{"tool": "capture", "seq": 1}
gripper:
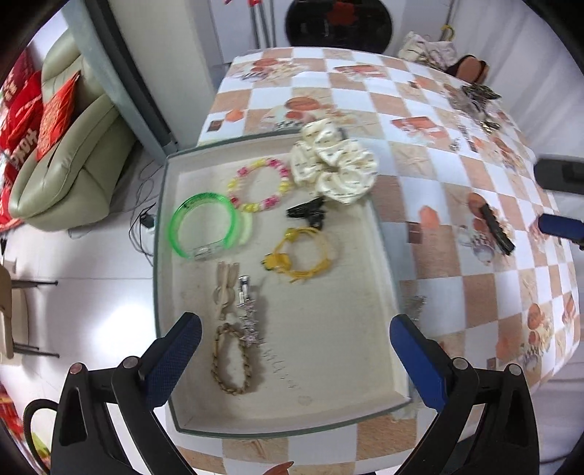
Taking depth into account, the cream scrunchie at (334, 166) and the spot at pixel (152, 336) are 0.884 m apart.
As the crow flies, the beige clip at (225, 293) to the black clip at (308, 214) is 0.108 m.
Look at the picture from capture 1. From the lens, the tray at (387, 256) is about 0.186 m away.
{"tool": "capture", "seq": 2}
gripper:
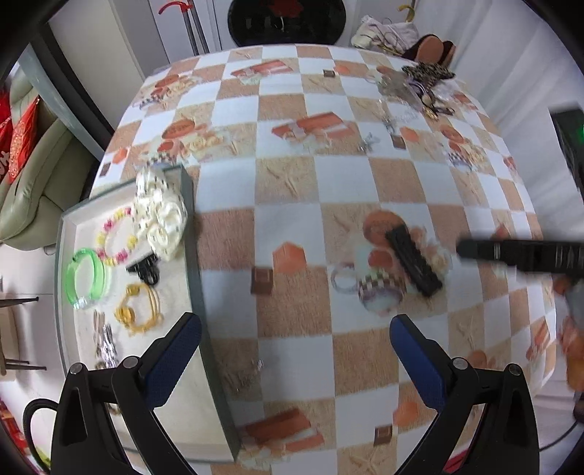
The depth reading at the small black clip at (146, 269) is 0.182 m.
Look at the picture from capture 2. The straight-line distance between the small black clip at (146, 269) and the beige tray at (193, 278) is 0.055 m.
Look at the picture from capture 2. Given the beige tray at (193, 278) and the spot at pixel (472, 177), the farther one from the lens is the spot at pixel (472, 177).
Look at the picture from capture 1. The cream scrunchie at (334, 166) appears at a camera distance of 0.209 m.
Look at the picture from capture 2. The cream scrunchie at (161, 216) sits 0.163 m from the camera.
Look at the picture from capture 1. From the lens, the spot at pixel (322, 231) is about 0.221 m away.
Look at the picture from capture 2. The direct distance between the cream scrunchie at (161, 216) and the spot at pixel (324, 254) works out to 0.151 m.
